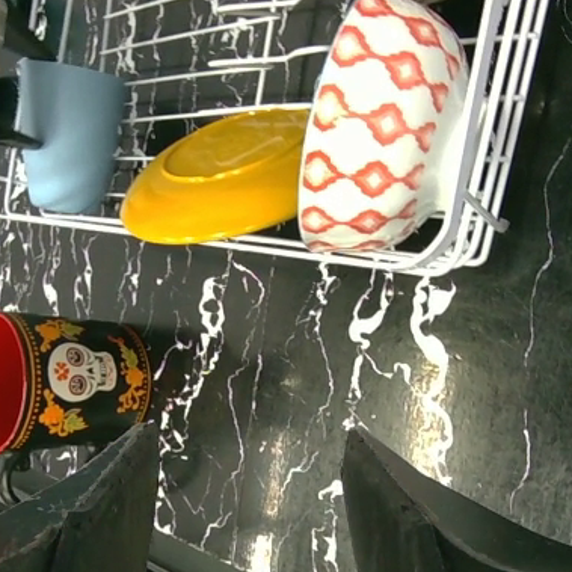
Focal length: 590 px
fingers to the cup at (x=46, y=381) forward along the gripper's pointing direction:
17.1 cm.
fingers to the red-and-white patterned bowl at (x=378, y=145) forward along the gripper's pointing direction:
12.5 cm.
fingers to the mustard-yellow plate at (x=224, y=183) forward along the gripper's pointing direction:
17.1 cm.
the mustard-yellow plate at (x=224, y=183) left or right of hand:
Left.
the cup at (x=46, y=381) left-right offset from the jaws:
Left by 13.9 cm.
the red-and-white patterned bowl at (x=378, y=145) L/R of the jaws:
Right.
